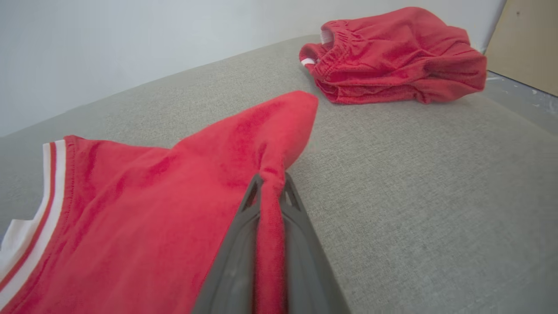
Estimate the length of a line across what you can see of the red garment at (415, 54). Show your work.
True size ~ 18.9 cm
Edges: (299, 56), (482, 54)
Apparent size = sqrt((482 - 299)**2 + (56 - 54)**2) = 183 px
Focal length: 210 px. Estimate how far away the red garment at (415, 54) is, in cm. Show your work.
Distance from the camera = focal length * true size / apparent size = 210 * 18.9 / 183 = 21.7 cm
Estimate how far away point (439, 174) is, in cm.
15.9
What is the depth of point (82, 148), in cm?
17.7
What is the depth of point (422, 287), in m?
0.115
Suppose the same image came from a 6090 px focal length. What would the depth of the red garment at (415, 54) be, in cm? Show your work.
Distance from the camera = focal length * true size / apparent size = 6090 * 18.9 / 183 = 629.0 cm
